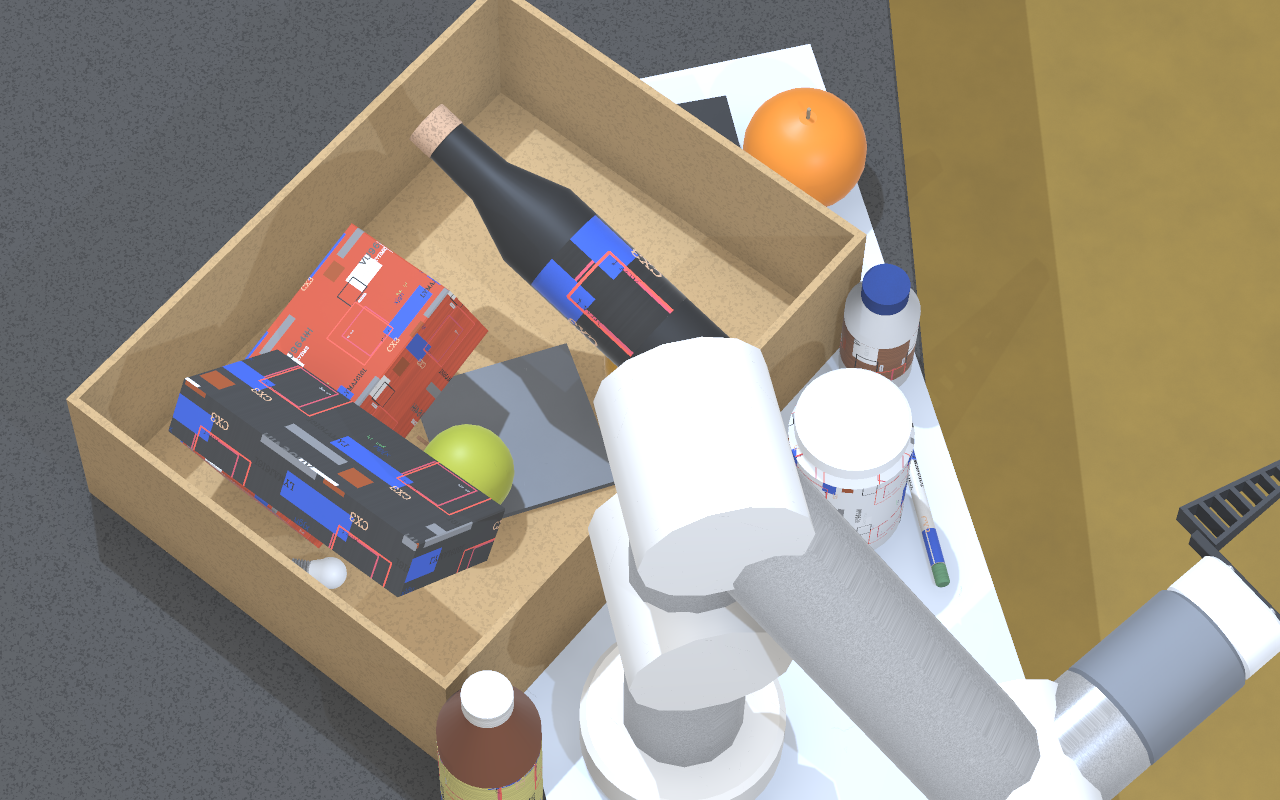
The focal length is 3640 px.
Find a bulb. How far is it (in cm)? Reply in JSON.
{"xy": [325, 570], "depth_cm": 224.0}
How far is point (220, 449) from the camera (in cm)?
213.9
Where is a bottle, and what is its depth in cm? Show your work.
Pixel: (564, 248)
Endpoints: (527, 281), (592, 211)
Apparent size = √((592 − 527)² + (281 − 211)²) = 96 px
Real size ≈ 5.8 cm
Distance = focal length × real size ÷ apparent size = 3640 × 5.8 ÷ 96 = 219.9 cm
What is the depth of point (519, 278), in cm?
236.6
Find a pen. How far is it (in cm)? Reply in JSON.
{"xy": [927, 525], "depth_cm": 227.6}
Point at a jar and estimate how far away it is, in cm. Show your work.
Pixel: (856, 447)
Endpoints: (808, 385), (905, 490)
Apparent size = √((905 − 808)² + (490 − 385)²) = 143 px
Real size ≈ 8.9 cm
Distance = focal length × real size ÷ apparent size = 3640 × 8.9 ÷ 143 = 226.5 cm
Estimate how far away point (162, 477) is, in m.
2.167
